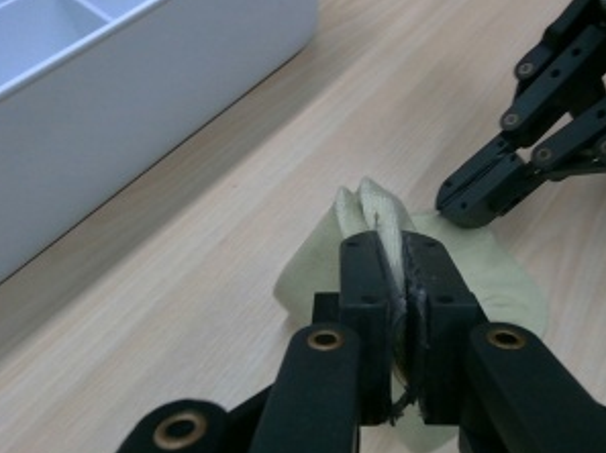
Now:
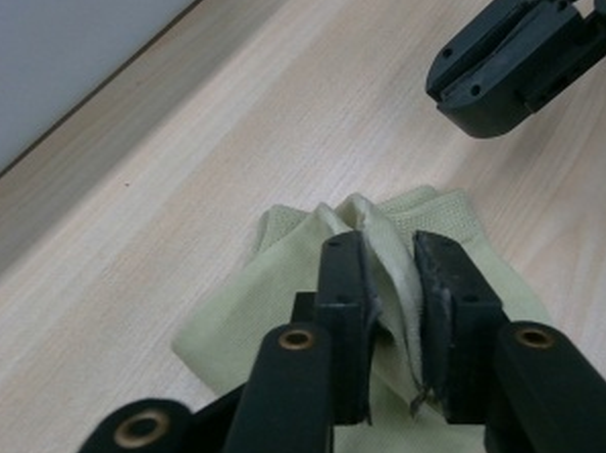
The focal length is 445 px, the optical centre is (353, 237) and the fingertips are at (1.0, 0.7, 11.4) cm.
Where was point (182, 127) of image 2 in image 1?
[275, 149]
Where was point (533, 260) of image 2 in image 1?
[529, 256]
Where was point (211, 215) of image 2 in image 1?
[297, 210]
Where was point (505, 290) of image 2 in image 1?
[509, 274]
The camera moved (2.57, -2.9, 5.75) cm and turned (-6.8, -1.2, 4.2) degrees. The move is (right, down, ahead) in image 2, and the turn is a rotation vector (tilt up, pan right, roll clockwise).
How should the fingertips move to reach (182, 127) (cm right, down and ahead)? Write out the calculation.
Same point in image 1: (275, 149)
Lens distortion: small
Corrected for the turn = (275, 149) rotated by (6.8, 1.2, -4.2) degrees = (274, 99)
Disparity in x = 274 - 182 = 92 px
Pixels from centre = 274 - 353 = -79 px
Depth = (focal length · move right - pixels from centre · move ahead) / disparity = (445 · 2.57 - (-79) · 5.75) / 92 = (1143.65 - (-454.25)) / 92 = 1597.9 / 92 = 17.4 cm
Right of the camera = (x - centre x) · depth / focal length = (182 - 353) · 17.4 / 445 = -6.7 cm
Down from the camera = (y - centre y) · depth / focal length = (127 - 237) · 17.4 / 445 = -4.3 cm
Offset = (right, down, depth) - fingertips = (-6.7, -4.3, 17.4) - (1.0, 0.7, 11.4) = (-7.7, -5.0, 6.0) cm
Is that point where the fingertips would close? no
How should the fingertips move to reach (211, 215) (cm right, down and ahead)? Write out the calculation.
Same point in image 1: (297, 210)
Lens distortion: small
Corrected for the turn = (297, 210) rotated by (6.8, 1.2, -4.2) degrees = (302, 160)
Disparity in x = 302 - 211 = 91 px
Pixels from centre = 302 - 353 = -51 px
Depth = (focal length · move right - pixels from centre · move ahead) / disparity = (445 · 2.57 - (-51) · 5.75) / 91 = (1143.65 - (-293.25)) / 91 = 1436.9 / 91 = 15.8 cm
Right of the camera = (x - centre x) · depth / focal length = (211 - 353) · 15.8 / 445 = -5.0 cm
Down from the camera = (y - centre y) · depth / focal length = (215 - 237) · 15.8 / 445 = -0.8 cm
Offset = (right, down, depth) - fingertips = (-5.0, -0.8, 15.8) - (1.0, 0.7, 11.4) = (-6.0, -1.5, 4.4) cm
Is that point where the fingertips would close? no
